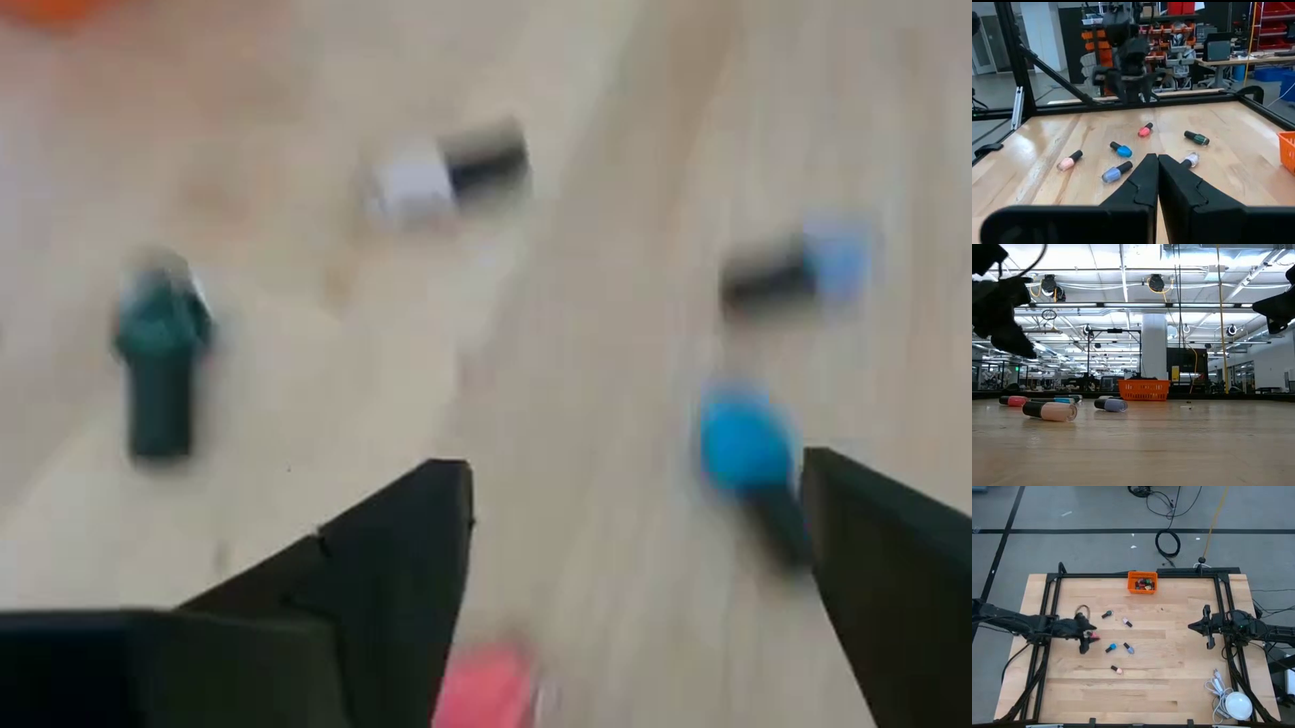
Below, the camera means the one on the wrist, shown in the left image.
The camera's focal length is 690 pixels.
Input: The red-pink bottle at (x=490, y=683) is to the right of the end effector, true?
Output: No
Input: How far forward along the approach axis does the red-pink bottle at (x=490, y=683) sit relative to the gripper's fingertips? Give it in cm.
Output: Approximately 3.9 cm
